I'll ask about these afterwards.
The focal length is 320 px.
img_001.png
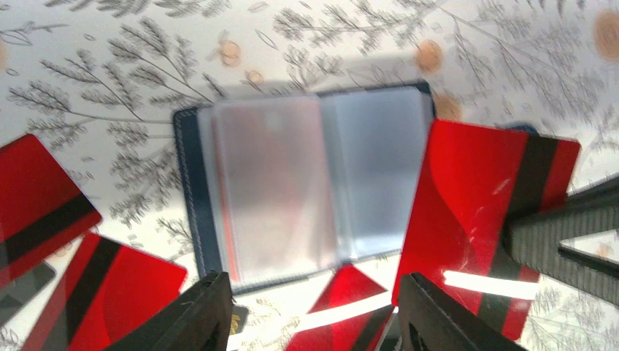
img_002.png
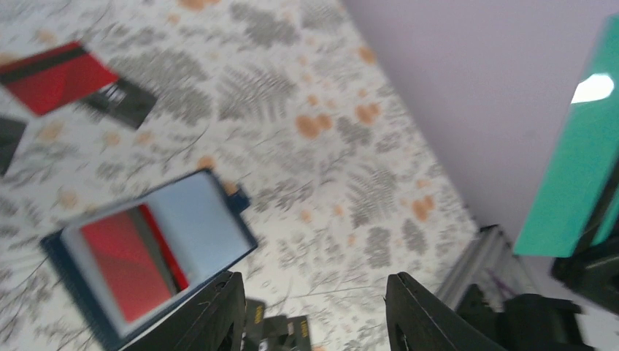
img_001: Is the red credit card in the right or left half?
left

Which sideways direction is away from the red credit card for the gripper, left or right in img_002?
right

